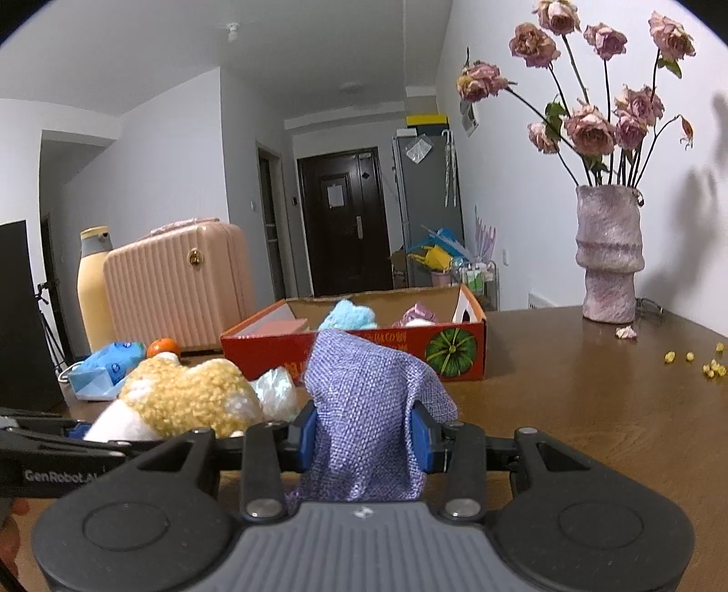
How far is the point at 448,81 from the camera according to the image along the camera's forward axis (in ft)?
7.534

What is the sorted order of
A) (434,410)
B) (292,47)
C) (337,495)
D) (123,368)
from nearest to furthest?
(337,495), (434,410), (123,368), (292,47)

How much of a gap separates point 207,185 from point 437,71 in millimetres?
2477

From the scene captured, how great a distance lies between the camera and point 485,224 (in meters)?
2.110

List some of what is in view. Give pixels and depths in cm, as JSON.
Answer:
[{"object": "fridge", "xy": [426, 204], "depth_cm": 287.6}, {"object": "dark entrance door", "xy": [344, 219], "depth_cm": 467.9}, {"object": "brown wooden table", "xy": [569, 410], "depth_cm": 27.6}]

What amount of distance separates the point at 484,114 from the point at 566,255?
1.163 metres

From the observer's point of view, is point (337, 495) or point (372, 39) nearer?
point (337, 495)

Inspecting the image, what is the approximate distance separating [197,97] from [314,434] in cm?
339.1

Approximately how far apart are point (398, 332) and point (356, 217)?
4585 millimetres

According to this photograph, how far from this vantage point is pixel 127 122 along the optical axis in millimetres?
2349

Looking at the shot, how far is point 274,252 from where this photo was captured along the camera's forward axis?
3.819 meters

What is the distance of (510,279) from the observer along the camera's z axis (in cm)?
173.1

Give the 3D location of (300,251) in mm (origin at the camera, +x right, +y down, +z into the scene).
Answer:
(-901, -1091, 4632)

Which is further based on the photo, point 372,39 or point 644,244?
point 372,39

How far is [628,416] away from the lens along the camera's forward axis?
0.793 feet

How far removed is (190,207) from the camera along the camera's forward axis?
2.576 m

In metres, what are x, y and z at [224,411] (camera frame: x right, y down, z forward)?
(-0.075, 0.044, 0.168)

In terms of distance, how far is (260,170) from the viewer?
350.9cm
